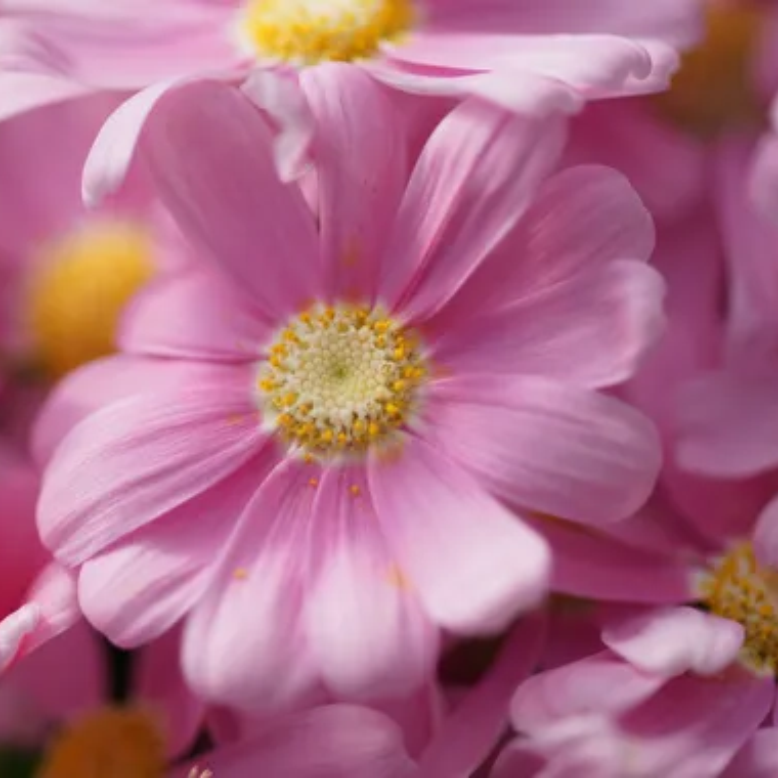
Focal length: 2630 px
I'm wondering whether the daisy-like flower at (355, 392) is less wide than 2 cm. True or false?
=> False
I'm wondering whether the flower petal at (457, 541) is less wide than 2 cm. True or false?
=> True
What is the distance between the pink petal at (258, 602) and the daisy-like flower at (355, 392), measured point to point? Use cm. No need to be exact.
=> 2 cm
